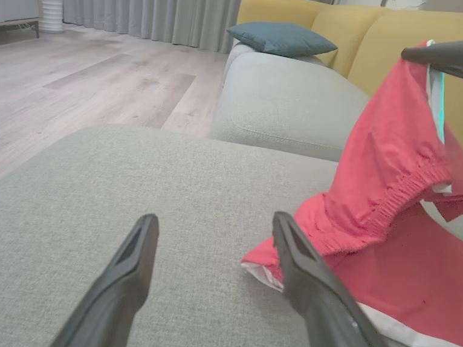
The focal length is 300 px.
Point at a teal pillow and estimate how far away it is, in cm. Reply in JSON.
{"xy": [274, 37], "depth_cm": 155.9}
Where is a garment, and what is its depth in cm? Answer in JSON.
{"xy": [440, 300], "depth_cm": 25.0}
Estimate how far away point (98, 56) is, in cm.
236.9
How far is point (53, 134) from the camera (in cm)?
116.9
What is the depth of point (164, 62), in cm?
255.5
